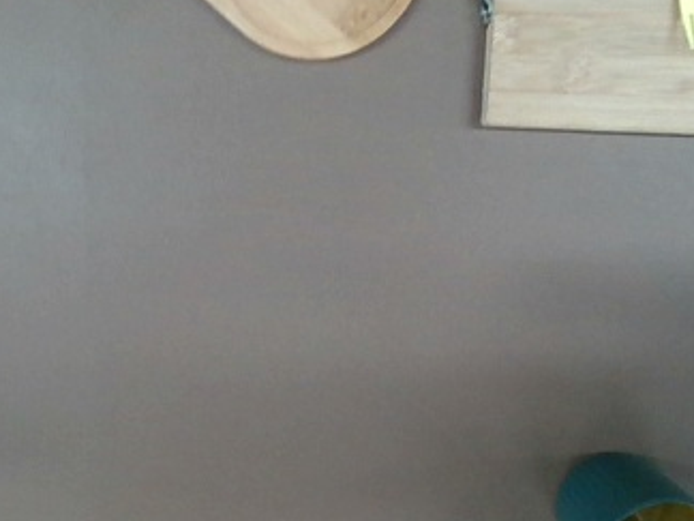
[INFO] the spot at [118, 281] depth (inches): 21.7
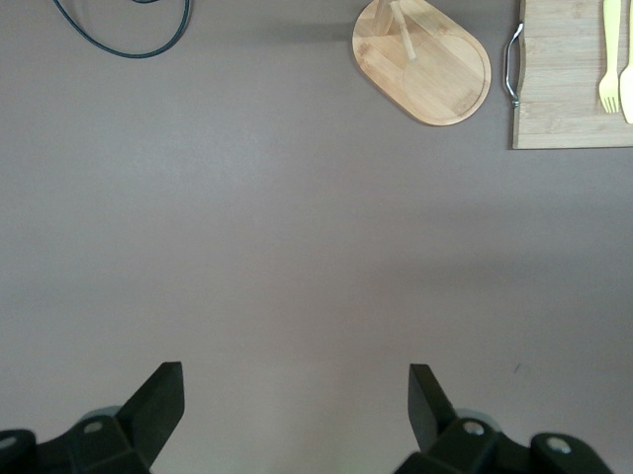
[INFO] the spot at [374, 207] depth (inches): 23.7
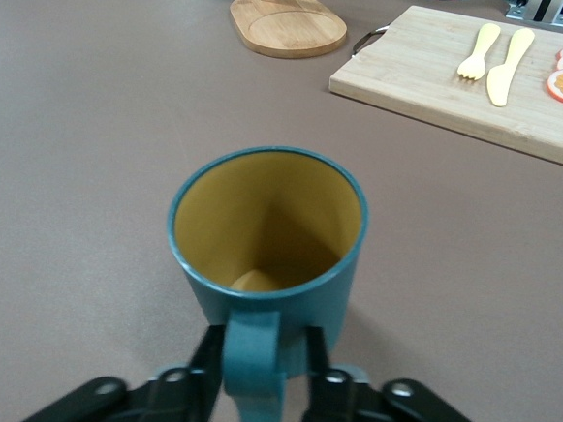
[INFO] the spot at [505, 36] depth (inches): 17.5
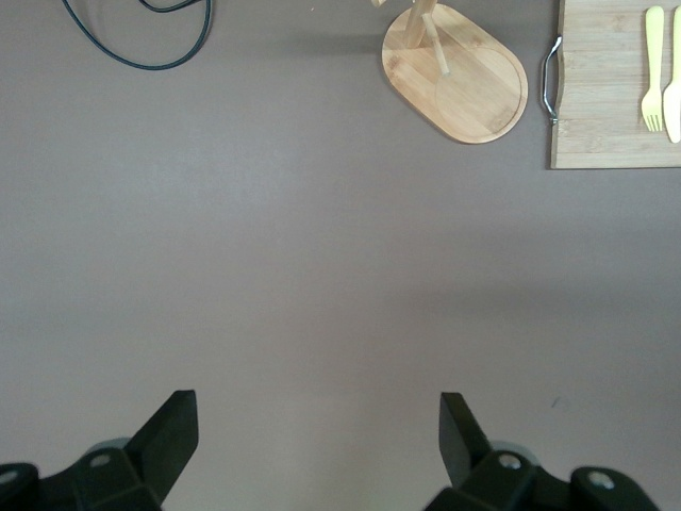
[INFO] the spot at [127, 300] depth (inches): 25.0
